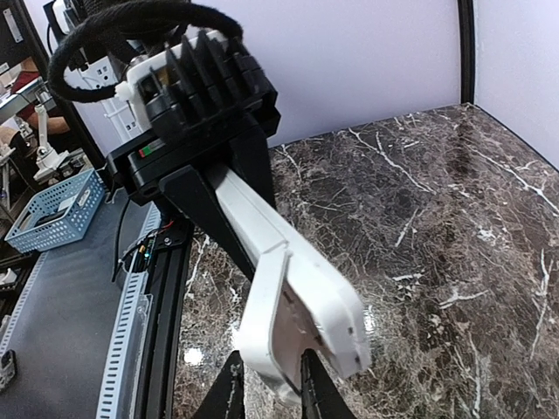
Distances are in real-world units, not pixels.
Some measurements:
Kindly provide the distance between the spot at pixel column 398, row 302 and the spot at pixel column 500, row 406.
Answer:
180 mm.
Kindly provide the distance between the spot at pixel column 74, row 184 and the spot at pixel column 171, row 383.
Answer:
689 mm.
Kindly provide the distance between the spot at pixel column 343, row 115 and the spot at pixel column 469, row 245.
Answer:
452 mm.
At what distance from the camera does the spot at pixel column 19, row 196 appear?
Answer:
2636 mm.
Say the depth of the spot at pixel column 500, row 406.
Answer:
199 mm.
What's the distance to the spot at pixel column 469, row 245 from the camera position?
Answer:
354 mm.
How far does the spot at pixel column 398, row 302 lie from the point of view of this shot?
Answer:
332 mm.
